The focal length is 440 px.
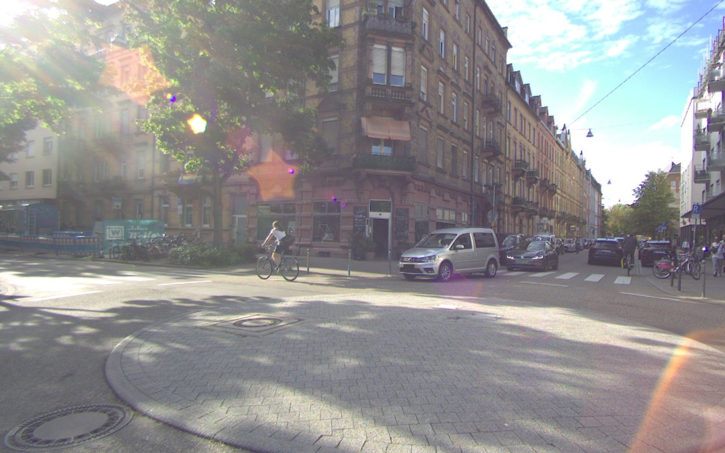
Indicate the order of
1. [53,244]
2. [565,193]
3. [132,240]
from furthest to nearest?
[565,193]
[53,244]
[132,240]

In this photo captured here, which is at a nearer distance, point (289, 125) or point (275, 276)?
point (275, 276)

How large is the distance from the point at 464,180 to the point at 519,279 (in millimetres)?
18736

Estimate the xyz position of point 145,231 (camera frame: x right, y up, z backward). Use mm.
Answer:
(-12156, -279, -25197)

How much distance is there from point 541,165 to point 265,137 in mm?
43683

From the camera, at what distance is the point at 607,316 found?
7.48 m

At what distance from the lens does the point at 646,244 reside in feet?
84.5

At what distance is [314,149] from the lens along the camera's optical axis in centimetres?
1904

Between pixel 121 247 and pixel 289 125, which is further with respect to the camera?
pixel 121 247

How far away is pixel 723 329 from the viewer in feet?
22.1

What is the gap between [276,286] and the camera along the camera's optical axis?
11.1m

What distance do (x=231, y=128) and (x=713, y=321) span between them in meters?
18.2

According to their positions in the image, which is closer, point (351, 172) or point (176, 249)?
point (176, 249)

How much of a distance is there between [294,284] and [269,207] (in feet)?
58.5

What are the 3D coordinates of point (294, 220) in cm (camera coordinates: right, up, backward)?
(-386, 32, -2537)

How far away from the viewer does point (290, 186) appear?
25690 mm

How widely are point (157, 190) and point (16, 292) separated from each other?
23.8 metres

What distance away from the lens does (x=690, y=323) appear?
7.16 meters

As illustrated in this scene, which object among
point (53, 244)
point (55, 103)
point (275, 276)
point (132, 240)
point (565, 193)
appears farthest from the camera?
point (565, 193)

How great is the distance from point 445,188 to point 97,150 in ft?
95.4

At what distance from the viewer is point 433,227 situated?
27.1 meters

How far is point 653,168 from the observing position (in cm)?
7089

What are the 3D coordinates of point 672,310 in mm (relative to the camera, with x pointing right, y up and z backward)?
(6184, -1611, -8452)
